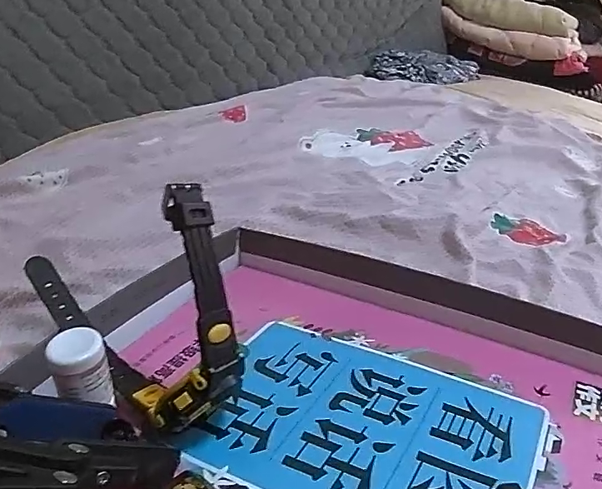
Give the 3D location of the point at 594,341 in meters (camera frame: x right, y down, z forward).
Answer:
(0.169, 0.050, 0.256)

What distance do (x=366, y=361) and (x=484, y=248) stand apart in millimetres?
187

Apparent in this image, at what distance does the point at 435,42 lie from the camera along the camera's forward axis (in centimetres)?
171.6

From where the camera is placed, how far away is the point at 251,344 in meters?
0.285

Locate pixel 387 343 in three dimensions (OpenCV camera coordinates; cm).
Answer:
(4.9, 5.6, 28.5)

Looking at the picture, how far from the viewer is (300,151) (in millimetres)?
610

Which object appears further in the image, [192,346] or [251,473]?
[192,346]

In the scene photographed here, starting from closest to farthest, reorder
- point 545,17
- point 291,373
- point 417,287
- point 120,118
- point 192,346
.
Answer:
point 291,373
point 192,346
point 417,287
point 120,118
point 545,17

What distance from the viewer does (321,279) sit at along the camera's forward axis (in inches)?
13.36

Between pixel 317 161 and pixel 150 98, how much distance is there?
1.366 feet

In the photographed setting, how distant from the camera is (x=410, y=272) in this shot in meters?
0.310

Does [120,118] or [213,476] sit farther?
[120,118]

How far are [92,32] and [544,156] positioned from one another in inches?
27.45

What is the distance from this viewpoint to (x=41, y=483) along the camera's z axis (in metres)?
0.110

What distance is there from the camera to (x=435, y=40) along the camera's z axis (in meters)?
1.698

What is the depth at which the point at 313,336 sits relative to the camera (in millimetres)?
291

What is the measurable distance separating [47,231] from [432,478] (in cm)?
37.5

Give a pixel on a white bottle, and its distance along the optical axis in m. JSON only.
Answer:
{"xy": [79, 361], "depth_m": 0.200}
